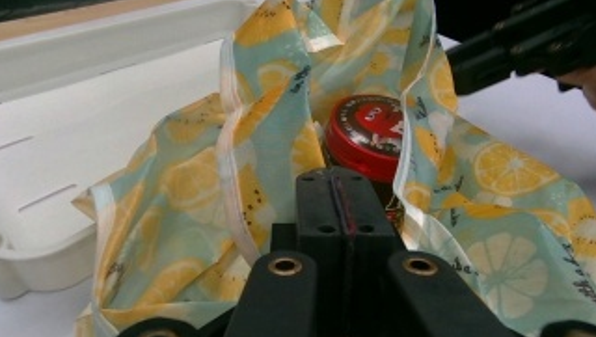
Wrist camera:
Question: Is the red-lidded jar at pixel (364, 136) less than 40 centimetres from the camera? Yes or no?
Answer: Yes

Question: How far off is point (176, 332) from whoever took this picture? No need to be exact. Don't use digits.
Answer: Six centimetres

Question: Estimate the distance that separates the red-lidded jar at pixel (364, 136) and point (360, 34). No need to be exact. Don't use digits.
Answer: Six centimetres

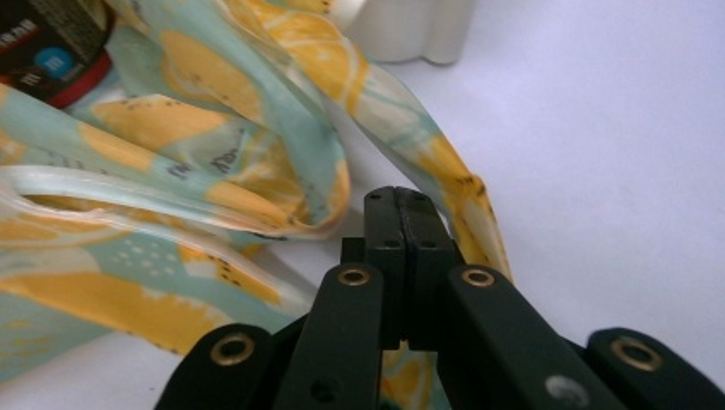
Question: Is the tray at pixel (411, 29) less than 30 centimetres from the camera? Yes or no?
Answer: Yes

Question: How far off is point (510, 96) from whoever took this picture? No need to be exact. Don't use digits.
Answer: Fourteen centimetres

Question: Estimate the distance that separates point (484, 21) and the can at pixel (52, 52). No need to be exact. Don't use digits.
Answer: Sixteen centimetres

